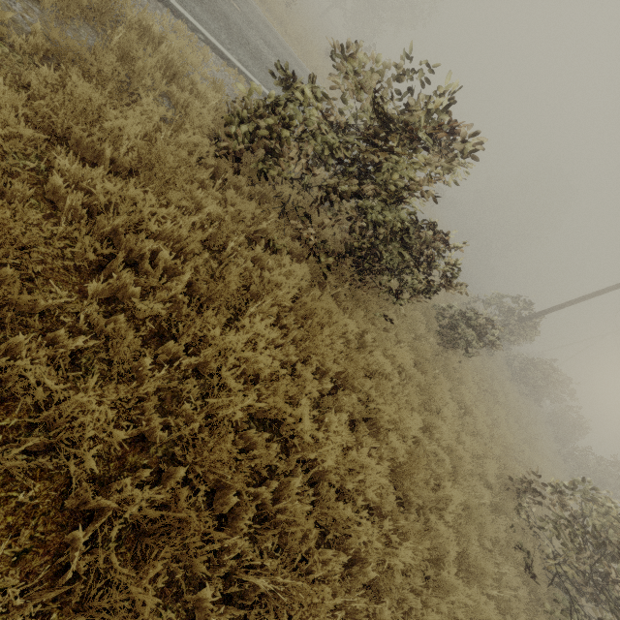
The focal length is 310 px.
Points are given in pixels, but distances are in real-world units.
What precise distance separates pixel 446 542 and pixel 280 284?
15.2 feet

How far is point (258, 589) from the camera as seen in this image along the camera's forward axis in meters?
2.62

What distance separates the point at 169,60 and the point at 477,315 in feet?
33.8

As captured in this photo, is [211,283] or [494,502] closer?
[211,283]

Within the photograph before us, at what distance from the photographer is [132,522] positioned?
7.59 feet

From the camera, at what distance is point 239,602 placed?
8.52 feet

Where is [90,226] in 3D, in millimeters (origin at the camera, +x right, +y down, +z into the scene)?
(-2130, -814, 3010)

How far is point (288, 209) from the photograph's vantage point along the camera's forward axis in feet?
19.4

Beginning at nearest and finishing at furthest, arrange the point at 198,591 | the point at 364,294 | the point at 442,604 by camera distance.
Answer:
the point at 198,591 → the point at 442,604 → the point at 364,294

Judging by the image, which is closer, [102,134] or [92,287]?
[92,287]

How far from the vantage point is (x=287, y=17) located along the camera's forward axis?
617 inches

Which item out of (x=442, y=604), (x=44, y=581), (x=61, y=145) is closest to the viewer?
(x=44, y=581)

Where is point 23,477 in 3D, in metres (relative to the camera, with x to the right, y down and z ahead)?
(-1.84, 1.07, 1.99)

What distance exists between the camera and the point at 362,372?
555 cm

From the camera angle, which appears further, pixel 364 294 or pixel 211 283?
pixel 364 294

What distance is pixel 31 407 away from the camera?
2.03 m

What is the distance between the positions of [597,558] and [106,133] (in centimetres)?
1140

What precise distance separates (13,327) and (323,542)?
369 centimetres

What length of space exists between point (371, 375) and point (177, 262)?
4427mm

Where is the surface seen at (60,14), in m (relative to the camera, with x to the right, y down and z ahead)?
(-3.05, -3.62, 3.79)

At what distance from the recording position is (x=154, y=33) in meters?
4.86

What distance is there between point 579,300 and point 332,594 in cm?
1726
